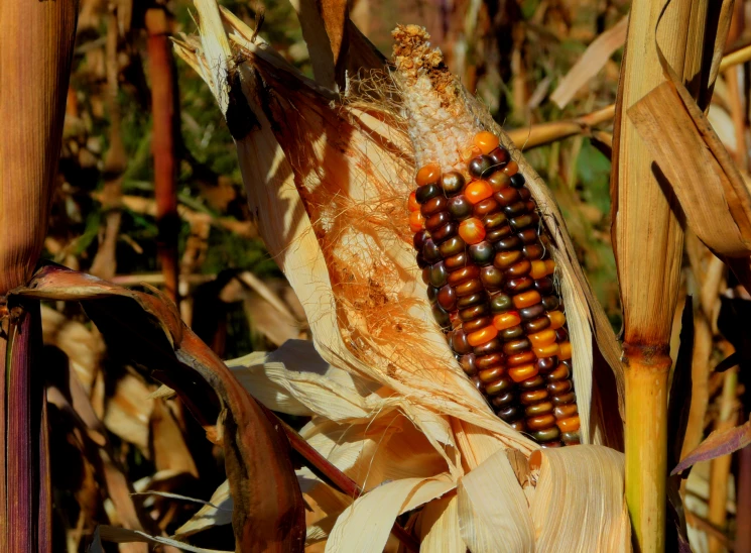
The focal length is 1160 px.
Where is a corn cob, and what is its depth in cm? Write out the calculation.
Position in the image: (496, 290)
Edge pixels: (463, 153), (547, 444)
Size in the image = √((547 − 463)² + (444 − 153)²) = 303 px
Actual size ≈ 11.8 cm
Depth = focal length × actual size / size in the image = 1160 × 11.8 / 303 = 45.2 cm
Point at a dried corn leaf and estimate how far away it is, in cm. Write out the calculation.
Position in the image: (183, 372)
Edge pixels: (50, 265), (302, 538)
Size in the image = √((302 − 50)² + (538 − 265)²) = 372 px
Actual size ≈ 12.6 cm
Depth = focal length × actual size / size in the image = 1160 × 12.6 / 372 = 39.3 cm
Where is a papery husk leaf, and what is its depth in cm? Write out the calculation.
Position in the image: (580, 501)
Edge pixels: (567, 447), (592, 550)
Size in the image = √((592 − 567)² + (550 − 447)²) = 106 px
Actual size ≈ 3.7 cm
Depth = focal length × actual size / size in the image = 1160 × 3.7 / 106 = 40.5 cm
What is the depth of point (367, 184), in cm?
49.6
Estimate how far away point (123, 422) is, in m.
0.647
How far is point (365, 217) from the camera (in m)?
0.491
